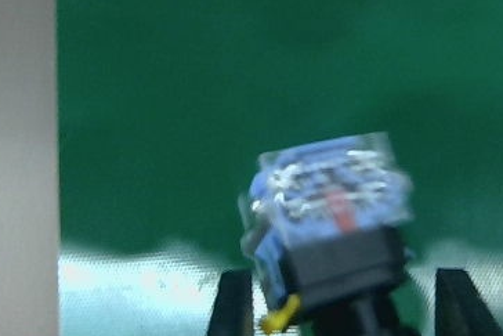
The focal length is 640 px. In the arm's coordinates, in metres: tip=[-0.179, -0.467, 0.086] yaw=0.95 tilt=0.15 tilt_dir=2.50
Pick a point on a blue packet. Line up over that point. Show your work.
Blue packet: at (329, 206)
Going straight down, the gripper lands at: (342, 307)
Offset right in the picture ≈ -0.003 m
Offset up in the picture ≈ 0.028 m
Picture right, in the arm's axes = (cos(yaw), sin(yaw)) = (cos(0.95), sin(0.95)) = (0.582, 0.813)
Picture up, in the arm's axes = (-sin(yaw), cos(yaw)) = (-0.813, 0.582)
Move = offset right × picture right + offset up × picture up = -0.003 × (0.582, 0.813) + 0.028 × (-0.813, 0.582) = (-0.025, 0.014) m
New position = tip + move = (-0.179, -0.467) + (-0.025, 0.014) = (-0.204, -0.453) m
Length of the move = √((-0.025)² + 0.014²) = 0.029 m
Lined up before the move (within 0.02 m)? 0.029 ≥ 0.02, so no
